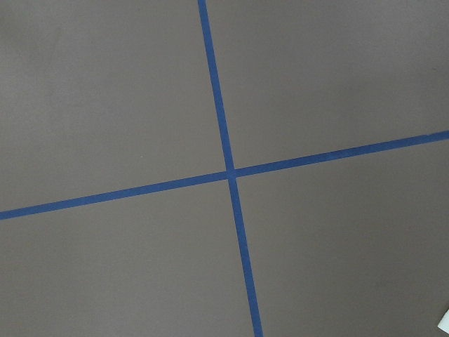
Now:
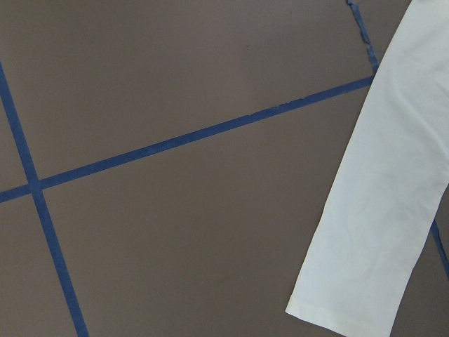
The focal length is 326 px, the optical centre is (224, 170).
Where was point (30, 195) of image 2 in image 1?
[226, 180]
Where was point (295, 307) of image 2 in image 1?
[447, 324]
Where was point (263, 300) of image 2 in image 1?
[417, 311]
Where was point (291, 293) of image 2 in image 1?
[446, 310]
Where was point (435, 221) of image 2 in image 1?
out of view
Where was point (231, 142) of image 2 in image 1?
[406, 159]
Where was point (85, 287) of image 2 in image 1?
[260, 265]
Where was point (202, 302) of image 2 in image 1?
[359, 300]
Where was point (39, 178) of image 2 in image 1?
[235, 168]
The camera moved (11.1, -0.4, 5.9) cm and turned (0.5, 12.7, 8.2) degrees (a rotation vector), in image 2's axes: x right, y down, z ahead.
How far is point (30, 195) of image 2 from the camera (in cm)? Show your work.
Same point in image 1: (226, 180)
Lens distortion: small
With the camera's turn undone = (226, 180) rotated by (-0.5, -12.7, -8.2) degrees = (155, 188)
Parallax in x = 155 - 30 = 125 px
Pixels from centre = 155 - 224 = -69 px
Depth = (focal length · move right - pixels from centre · move ahead) / parallax = (326 · 11.1 - (-69) · 5.9) / 125 = (3618.6 - (-407.1)) / 125 = 4025.7 / 125 = 32.2 cm
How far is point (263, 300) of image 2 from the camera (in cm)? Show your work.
Same point in image 1: (417, 311)
Lens distortion: small
With the camera's turn undone = (417, 311) rotated by (-0.5, -12.7, -8.2) degrees = (346, 279)
Parallax in x = 346 - 263 = 83 px
Pixels from centre = 346 - 224 = 122 px
Depth = (focal length · move right - pixels from centre · move ahead) / parallax = (326 · 11.1 - 122 · 5.9) / 83 = (3618.6 - 719.8) / 83 = 2898.8 / 83 = 34.9 cm
